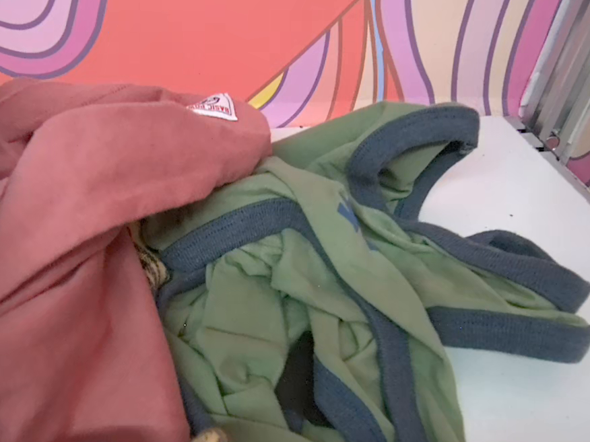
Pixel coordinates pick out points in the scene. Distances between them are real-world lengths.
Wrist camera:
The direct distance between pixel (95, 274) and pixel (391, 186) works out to 7.9 inches.
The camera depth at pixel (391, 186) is 12.0 inches.
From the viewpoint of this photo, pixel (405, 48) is 16.6 inches away.
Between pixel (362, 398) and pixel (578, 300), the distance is 4.4 inches.
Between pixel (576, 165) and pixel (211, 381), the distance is 16.0 inches.
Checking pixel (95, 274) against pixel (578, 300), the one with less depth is pixel (95, 274).
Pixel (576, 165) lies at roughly 17.9 inches from the camera.
